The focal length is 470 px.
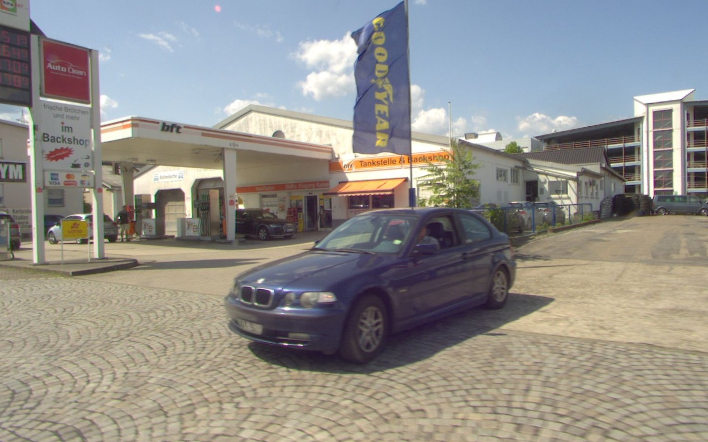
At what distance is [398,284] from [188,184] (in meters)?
34.3

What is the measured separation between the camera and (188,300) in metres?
7.56

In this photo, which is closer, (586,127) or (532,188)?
(532,188)

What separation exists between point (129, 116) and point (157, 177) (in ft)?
70.4

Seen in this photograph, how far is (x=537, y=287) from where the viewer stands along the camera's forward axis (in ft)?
27.0

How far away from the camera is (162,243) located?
21.9 meters

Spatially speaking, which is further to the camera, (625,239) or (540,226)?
(540,226)

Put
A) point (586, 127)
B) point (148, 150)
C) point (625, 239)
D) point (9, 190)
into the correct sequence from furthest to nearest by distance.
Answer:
point (586, 127), point (9, 190), point (148, 150), point (625, 239)

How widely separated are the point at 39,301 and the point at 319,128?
21.7m

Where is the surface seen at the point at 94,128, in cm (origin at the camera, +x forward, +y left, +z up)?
(1425, 769, 265)

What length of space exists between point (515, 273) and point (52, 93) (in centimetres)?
1326

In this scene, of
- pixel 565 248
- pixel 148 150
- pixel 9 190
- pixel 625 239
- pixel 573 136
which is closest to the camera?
pixel 565 248

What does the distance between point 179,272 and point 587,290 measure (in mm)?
9177

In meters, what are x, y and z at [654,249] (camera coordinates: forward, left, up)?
(13.02, -8.67, -0.79)

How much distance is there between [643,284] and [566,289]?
1782 millimetres

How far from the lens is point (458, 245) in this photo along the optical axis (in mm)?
5707

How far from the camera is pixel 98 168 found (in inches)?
563

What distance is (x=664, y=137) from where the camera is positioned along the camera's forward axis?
63987mm

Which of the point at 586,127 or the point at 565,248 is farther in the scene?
the point at 586,127

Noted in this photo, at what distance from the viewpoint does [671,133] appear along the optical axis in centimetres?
6553

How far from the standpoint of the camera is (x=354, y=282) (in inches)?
168

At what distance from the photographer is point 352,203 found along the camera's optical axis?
3336 centimetres

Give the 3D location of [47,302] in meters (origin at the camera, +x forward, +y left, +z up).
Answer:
(7.98, 5.02, -1.29)
